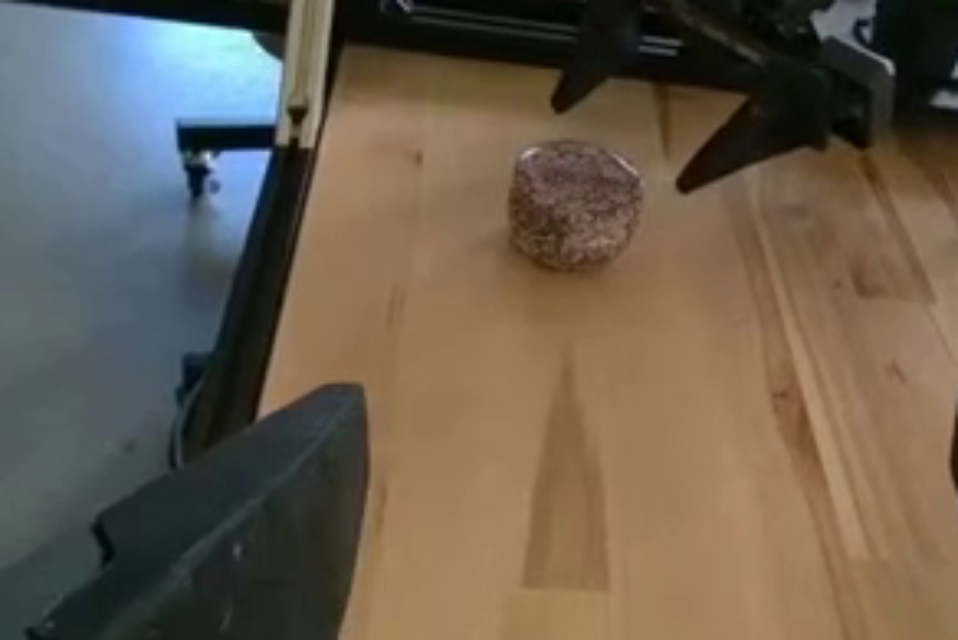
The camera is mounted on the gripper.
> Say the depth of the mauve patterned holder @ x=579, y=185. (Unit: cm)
The mauve patterned holder @ x=579, y=185 sits about 49.4 cm away.
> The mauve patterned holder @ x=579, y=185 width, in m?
I'd estimate 0.061 m.
